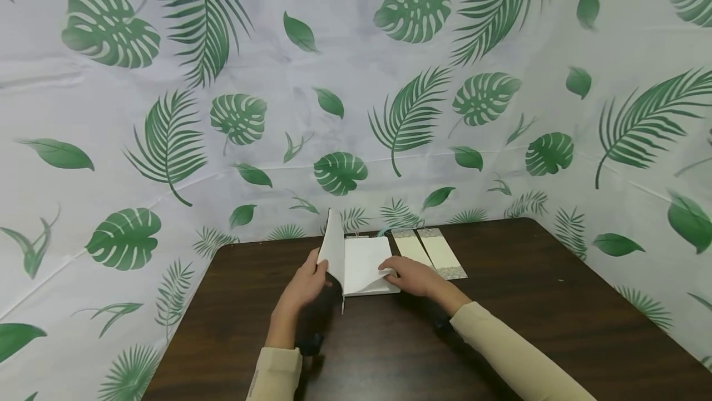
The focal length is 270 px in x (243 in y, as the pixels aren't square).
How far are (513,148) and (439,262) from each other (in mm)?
404

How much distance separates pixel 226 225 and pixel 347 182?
15.56 inches

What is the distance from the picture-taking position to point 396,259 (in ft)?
2.108

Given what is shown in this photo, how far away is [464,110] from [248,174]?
596 mm

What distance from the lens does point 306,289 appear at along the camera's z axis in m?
0.498

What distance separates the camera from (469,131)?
2.279 feet

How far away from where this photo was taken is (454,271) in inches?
27.47

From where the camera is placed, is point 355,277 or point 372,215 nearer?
point 355,277

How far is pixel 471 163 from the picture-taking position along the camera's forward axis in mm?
749

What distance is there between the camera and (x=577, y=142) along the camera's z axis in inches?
27.02

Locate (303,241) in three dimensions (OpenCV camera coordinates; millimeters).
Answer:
(-160, 144, 868)

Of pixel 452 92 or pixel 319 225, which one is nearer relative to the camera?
pixel 452 92

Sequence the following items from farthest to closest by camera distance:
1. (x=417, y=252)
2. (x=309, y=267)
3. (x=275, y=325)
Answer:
(x=417, y=252), (x=309, y=267), (x=275, y=325)

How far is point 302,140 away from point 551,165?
0.716m

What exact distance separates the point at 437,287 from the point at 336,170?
1.339ft

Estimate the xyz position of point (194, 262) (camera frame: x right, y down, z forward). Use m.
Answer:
(-0.429, 0.185, 0.722)

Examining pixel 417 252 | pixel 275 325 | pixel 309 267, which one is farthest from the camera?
pixel 417 252

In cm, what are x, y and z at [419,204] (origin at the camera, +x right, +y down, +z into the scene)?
(20.7, 0.9, 82.8)

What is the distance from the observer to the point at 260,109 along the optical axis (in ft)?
2.075

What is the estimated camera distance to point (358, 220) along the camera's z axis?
83.7cm

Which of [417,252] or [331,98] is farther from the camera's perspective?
[417,252]

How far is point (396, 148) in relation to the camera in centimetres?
70.7

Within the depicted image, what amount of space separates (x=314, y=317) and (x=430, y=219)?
1.599 feet
